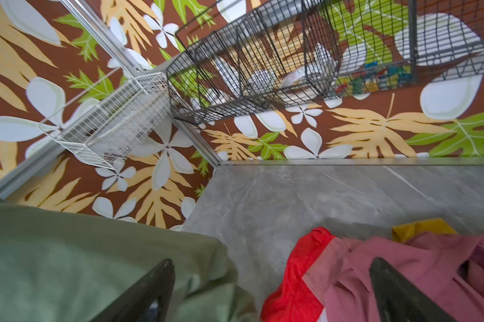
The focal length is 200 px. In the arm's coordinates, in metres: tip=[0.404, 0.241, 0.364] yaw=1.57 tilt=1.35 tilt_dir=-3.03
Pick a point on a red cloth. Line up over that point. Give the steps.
Red cloth: pixel (291, 310)
Where the gripper would land: below the picture
Error right in the picture ≈ -0.100 m
Error up in the picture ≈ 0.055 m
Picture right, in the arm's axes = (cos(yaw), sin(yaw)) = (cos(1.57), sin(1.57)) = (0.001, 1.000)
Picture up, in the arm's axes = (-sin(yaw), cos(yaw)) = (-1.000, 0.001)
Move = error right × picture right + error up × picture up = -0.100 × (0.001, 1.000) + 0.055 × (-1.000, 0.001) = (-0.055, -0.100) m
Target = tip + move = (0.404, 0.241) + (-0.055, -0.100) = (0.349, 0.141) m
Distance to move = √((-0.055)² + (-0.100)²) = 0.114 m
Lined up before moving (within 0.02 m)? 0.114 ≥ 0.02, so no
